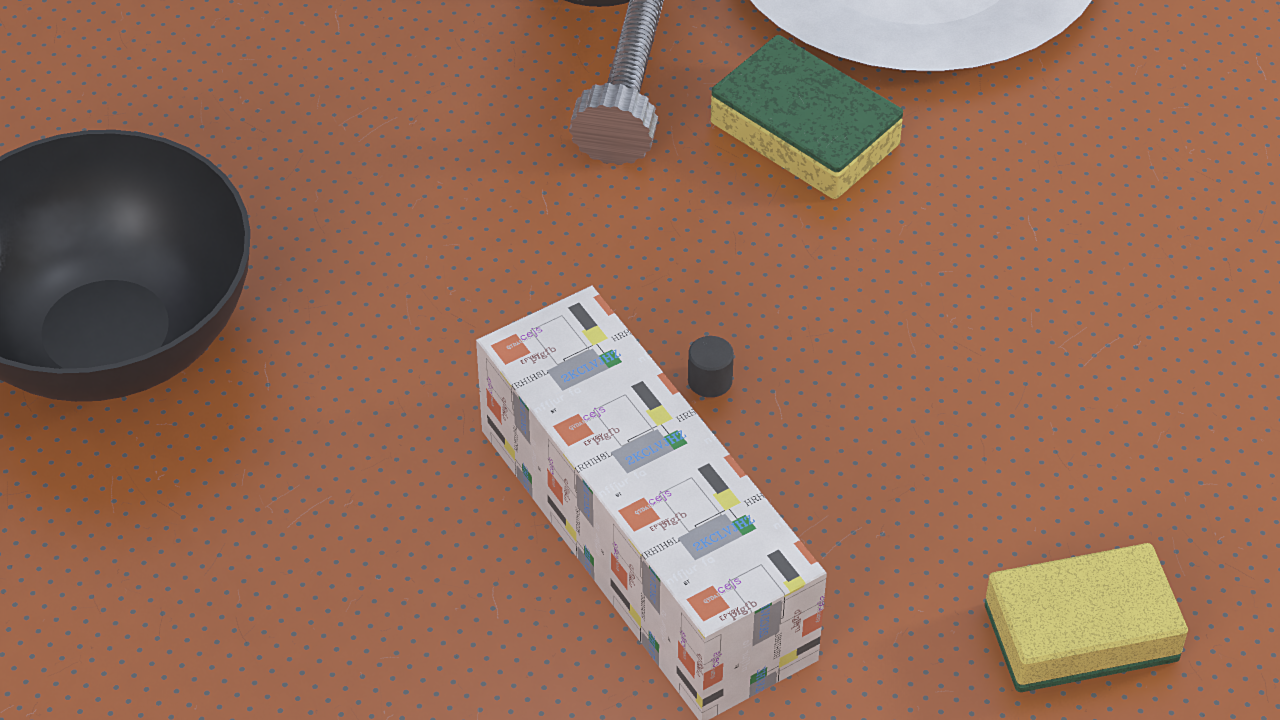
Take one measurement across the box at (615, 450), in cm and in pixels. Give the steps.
Actual size ≈ 22.7 cm
Edge pixels: (517, 320), (786, 677)
Size in the image = √((786 − 517)² + (677 − 320)²) = 447 px
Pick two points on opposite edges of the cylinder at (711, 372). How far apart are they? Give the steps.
Actual size ≈ 3.2 cm
Edge pixels: (711, 336), (711, 397)
Size in the image = 397 − 336 = 61 px
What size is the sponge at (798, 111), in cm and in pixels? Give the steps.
Actual size ≈ 10.0 cm
Edge pixels: (733, 70), (879, 161)
Size in the image = √((879 − 733)² + (161 − 70)²) = 172 px
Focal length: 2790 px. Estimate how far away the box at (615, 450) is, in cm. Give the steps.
Distance = focal length × actual size ÷ size in the image = 2790 × 22.7 ÷ 447 = 141.7 cm
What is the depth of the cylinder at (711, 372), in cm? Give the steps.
Distance = focal length × actual size ÷ size in the image = 2790 × 3.2 ÷ 61 = 146.4 cm
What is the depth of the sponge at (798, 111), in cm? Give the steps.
Distance = focal length × actual size ÷ size in the image = 2790 × 10.0 ÷ 172 = 162.2 cm
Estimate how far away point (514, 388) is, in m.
1.396
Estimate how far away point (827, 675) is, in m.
1.380
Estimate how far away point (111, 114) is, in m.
1.623
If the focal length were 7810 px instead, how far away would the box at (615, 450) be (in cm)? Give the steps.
Distance = focal length × actual size ÷ size in the image = 7810 × 22.7 ÷ 447 = 396.6 cm
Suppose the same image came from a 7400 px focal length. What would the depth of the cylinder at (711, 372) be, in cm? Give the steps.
Distance = focal length × actual size ÷ size in the image = 7400 × 3.2 ÷ 61 = 388.2 cm
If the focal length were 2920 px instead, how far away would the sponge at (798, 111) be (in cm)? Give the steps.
Distance = focal length × actual size ÷ size in the image = 2920 × 10.0 ÷ 172 = 169.8 cm
